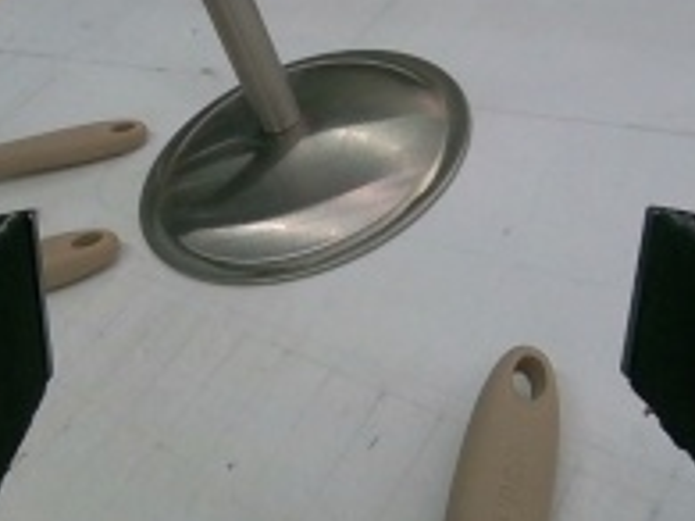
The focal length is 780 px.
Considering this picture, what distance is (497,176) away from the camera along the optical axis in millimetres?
292

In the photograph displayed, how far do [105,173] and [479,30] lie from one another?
19.2cm

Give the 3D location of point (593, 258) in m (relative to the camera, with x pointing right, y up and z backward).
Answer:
(0.076, 0.001, -0.253)

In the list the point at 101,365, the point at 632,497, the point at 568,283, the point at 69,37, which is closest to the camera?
the point at 632,497

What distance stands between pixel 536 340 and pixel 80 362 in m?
0.164

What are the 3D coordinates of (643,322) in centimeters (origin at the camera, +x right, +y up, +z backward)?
(3.7, -0.8, -10.3)

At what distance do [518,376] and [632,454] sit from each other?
3.3 cm

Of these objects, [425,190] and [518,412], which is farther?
[425,190]

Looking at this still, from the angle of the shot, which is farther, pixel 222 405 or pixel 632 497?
pixel 222 405

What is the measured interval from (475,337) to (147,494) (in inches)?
4.41

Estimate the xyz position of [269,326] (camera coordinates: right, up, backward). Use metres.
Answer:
(-0.028, -0.023, -0.271)

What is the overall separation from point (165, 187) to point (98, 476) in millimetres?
139

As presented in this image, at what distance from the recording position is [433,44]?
36.6 cm

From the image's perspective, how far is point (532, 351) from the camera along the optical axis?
219 mm

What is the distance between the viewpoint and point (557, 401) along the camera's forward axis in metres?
0.216

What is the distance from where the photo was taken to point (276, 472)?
0.758 feet

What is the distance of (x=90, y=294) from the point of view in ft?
1.021

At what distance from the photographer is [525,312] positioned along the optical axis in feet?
0.811

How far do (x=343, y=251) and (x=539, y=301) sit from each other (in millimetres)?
71

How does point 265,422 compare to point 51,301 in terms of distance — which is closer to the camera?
point 265,422

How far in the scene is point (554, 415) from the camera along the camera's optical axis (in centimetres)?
21.1

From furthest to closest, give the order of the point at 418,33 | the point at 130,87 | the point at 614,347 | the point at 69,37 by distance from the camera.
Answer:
the point at 69,37
the point at 130,87
the point at 418,33
the point at 614,347

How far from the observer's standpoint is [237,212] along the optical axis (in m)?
0.308
